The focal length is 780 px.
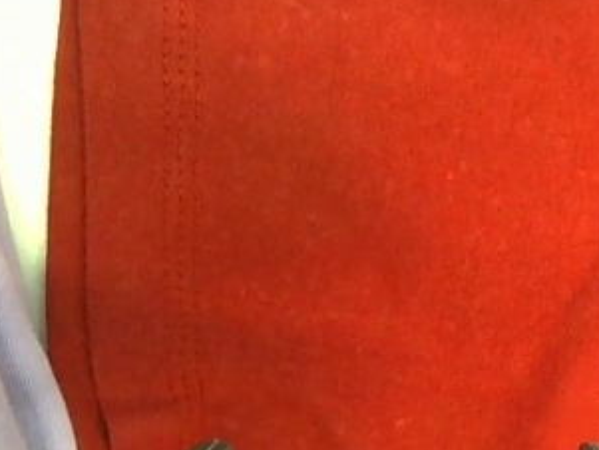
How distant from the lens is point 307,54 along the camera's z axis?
190mm

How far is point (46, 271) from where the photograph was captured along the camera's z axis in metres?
0.185

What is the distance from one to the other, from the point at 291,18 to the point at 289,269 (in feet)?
0.191

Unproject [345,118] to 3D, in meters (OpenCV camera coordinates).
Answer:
(0.012, -0.025, 0.193)

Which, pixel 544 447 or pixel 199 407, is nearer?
pixel 199 407

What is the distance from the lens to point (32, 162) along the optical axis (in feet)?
0.601

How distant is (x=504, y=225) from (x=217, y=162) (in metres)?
0.077

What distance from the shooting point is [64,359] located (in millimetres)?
187

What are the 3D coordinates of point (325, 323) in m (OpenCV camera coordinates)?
(0.007, 0.025, 0.200)

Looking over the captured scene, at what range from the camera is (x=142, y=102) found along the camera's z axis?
0.184 meters

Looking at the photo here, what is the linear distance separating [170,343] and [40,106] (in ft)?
0.192

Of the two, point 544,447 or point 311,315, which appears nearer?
point 311,315

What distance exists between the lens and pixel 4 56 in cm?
17.9

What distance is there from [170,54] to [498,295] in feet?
0.335

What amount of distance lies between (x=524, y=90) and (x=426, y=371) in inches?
3.11

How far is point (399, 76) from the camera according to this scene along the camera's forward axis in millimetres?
195

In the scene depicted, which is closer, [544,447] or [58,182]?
[58,182]

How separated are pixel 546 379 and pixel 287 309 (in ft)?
0.264

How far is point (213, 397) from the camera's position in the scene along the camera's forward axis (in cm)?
19.5

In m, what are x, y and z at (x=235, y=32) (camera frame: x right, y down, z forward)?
(-0.013, -0.042, 0.186)

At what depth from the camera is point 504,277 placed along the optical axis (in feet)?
0.684
